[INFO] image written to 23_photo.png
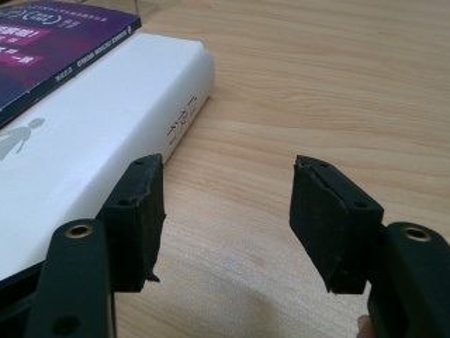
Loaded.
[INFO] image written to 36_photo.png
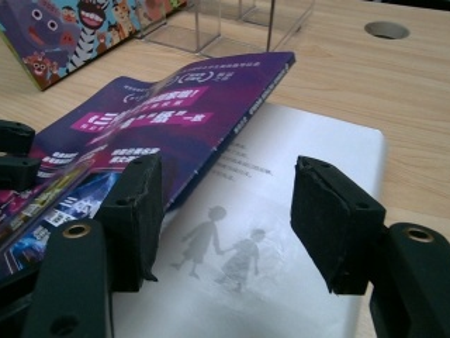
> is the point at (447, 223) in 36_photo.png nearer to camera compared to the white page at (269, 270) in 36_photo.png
no
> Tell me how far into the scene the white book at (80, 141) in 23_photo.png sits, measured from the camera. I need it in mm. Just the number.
130
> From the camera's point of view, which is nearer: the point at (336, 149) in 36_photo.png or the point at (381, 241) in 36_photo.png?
point at (381, 241) in 36_photo.png
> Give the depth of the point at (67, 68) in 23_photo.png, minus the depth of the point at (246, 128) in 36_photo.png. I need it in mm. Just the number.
-40
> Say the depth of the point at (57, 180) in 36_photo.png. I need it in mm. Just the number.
185
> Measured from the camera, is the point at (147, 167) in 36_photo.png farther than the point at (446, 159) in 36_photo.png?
no
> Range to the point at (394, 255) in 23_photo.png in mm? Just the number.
65
